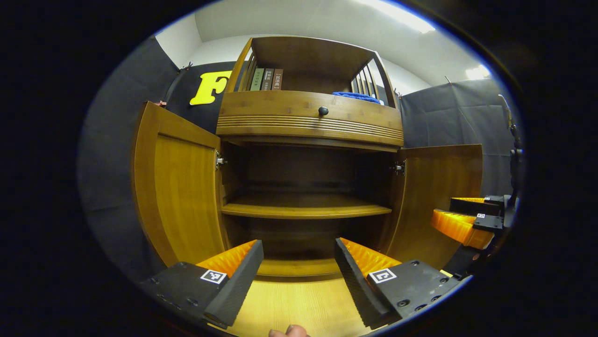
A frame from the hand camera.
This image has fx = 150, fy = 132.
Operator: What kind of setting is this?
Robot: Indoor room with dark curtain-like coverings
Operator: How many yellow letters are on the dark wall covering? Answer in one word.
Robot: One
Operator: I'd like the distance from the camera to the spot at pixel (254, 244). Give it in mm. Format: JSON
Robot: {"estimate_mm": 130}
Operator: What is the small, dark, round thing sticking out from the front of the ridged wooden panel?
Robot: A drawer knob
